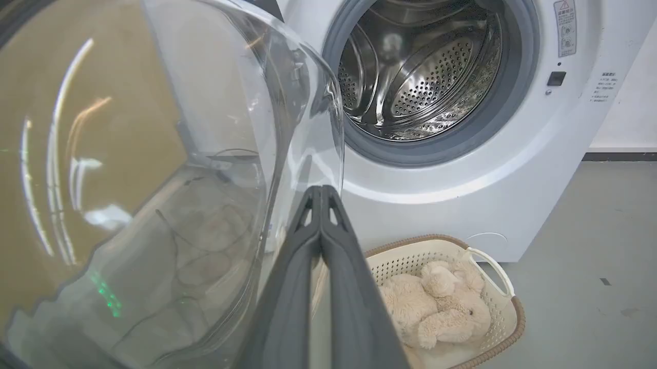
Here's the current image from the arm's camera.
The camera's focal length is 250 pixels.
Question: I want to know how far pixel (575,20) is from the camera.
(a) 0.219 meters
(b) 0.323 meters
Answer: (b) 0.323 meters

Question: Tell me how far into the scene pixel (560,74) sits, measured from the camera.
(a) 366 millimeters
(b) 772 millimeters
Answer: (a) 366 millimeters

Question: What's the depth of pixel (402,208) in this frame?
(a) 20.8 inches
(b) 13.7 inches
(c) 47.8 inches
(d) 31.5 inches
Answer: (a) 20.8 inches

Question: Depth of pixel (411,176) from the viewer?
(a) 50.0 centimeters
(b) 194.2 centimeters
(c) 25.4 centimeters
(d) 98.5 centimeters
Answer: (a) 50.0 centimeters

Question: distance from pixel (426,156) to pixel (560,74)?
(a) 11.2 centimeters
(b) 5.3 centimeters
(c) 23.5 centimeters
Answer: (c) 23.5 centimeters

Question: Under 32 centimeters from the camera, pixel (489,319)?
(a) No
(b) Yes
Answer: (a) No

